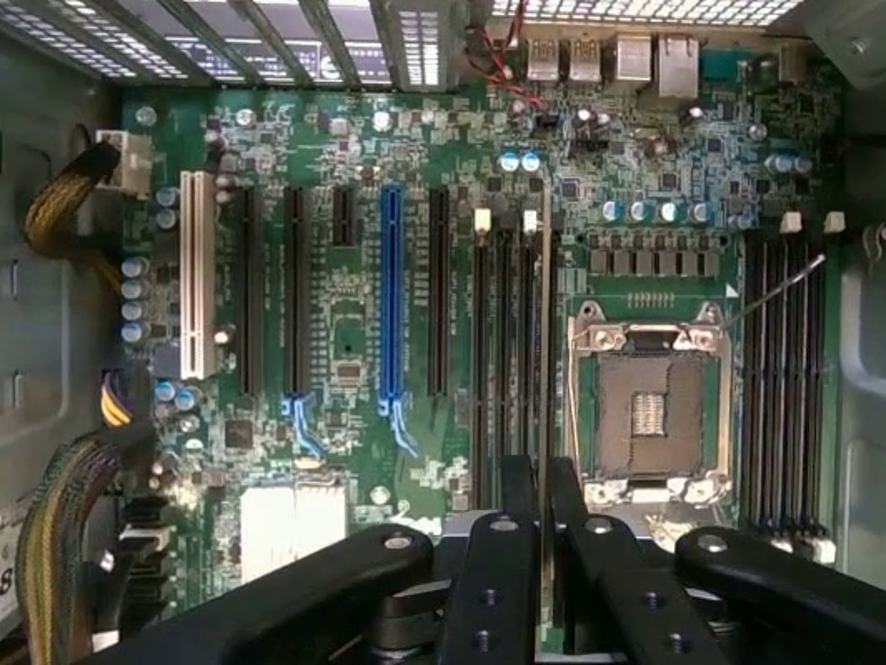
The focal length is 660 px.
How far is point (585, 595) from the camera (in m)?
0.09
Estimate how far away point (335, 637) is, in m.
0.09
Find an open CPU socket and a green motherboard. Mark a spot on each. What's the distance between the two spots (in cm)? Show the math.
Open CPU socket: at (645, 412), depth: about 29.7 cm
Green motherboard: at (353, 354), depth: about 28.9 cm
Offset in the image plane: about 13.3 cm
Depth offset = 29.7 - 28.9 = 0.8 cm
Distance = sqrt(offset in the image plane^2 + depth offset^2) = sqrt(13.3^2 + 0.8^2) = 13.3 cm
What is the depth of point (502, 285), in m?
0.29
